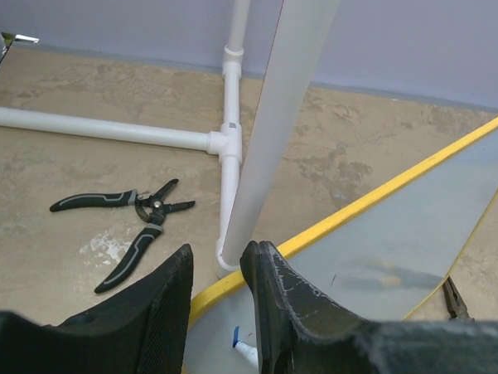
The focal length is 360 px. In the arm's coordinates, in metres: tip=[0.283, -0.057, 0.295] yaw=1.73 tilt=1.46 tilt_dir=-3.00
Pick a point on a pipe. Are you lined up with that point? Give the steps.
Pipe: pixel (299, 11)
Going straight down, the gripper lands at: (191, 364)
Error right in the picture ≈ 0.021 m
Error up in the picture ≈ 0.089 m
Picture right, in the arm's axes = (cos(yaw), sin(yaw)) = (cos(1.73), sin(1.73)) = (-0.159, 0.987)
Picture up, in the arm's axes = (-sin(yaw), cos(yaw)) = (-0.987, -0.159)
Move = error right · picture right + error up · picture up = 0.021 · (-0.159, 0.987) + 0.089 · (-0.987, -0.159) = (-0.091, 0.007) m
Goal = tip + move = (0.283, -0.057) + (-0.091, 0.007) = (0.192, -0.050) m
Distance to move = √((-0.091)² + 0.007²) = 0.091 m
Lined up (within 0.02 m)? 0.091 ≥ 0.02, so no
